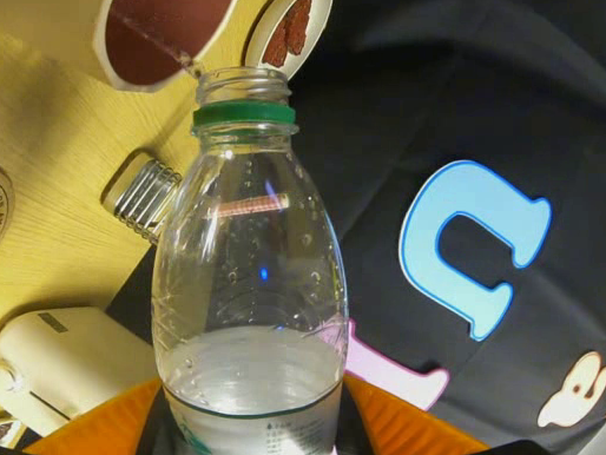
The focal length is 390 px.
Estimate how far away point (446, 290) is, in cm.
61.9
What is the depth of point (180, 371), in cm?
10.2
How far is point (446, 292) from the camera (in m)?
0.618
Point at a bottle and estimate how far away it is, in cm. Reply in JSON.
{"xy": [251, 297], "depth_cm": 9.9}
